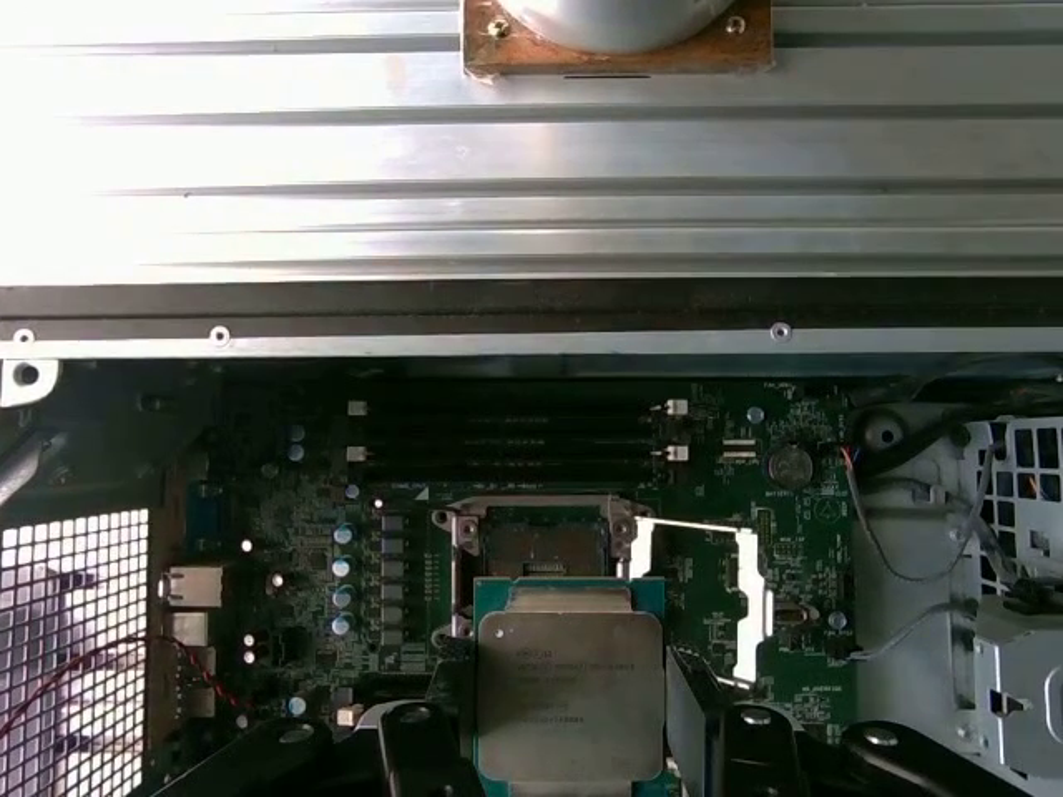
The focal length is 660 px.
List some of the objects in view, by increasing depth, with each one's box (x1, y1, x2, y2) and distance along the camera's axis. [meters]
- white metal grille: [967, 418, 1063, 594], 0.278 m
- black RAM slot: [355, 458, 654, 483], 0.303 m
- black RAM slot: [359, 437, 656, 460], 0.305 m
- green computer motherboard: [188, 374, 857, 741], 0.306 m
- black RAM slot: [365, 448, 653, 468], 0.306 m
- black RAM slot: [352, 410, 654, 435], 0.307 m
- black RAM slot: [352, 382, 663, 417], 0.309 m

